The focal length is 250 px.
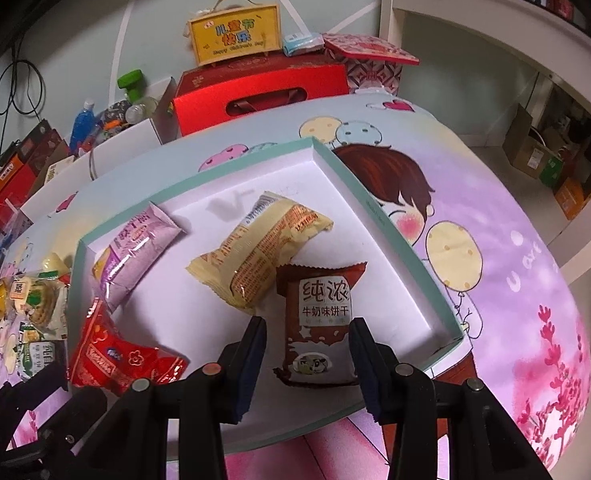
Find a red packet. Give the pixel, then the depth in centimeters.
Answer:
(121,360), 11.6 centimeters

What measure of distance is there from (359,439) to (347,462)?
0.060 ft

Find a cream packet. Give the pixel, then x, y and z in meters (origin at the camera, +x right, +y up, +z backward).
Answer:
(261,252), at (-0.022, -0.008, -0.156)

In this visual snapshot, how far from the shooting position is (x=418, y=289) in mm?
155

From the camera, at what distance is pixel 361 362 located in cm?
8.7

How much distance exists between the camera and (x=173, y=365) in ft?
0.470

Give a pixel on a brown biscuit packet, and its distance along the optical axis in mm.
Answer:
[321,324], 136 mm

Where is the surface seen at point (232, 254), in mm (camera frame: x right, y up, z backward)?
(-40, -9, -152)

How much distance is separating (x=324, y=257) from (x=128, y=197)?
26.9 centimetres

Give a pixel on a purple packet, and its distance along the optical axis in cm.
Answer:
(135, 248), 17.3 cm

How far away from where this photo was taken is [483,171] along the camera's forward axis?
0.773ft

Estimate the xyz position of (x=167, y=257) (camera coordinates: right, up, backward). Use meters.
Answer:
(-0.120, -0.015, -0.207)

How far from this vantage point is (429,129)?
0.287m

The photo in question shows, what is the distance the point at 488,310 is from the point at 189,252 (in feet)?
0.857

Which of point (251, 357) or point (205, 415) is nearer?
point (205, 415)

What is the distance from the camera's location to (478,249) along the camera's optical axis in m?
0.178

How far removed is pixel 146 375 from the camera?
125 millimetres

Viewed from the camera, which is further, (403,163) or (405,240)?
(403,163)

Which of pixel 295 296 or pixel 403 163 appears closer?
pixel 295 296

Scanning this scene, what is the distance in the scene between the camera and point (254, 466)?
10.7 centimetres

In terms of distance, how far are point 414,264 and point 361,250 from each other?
0.158ft
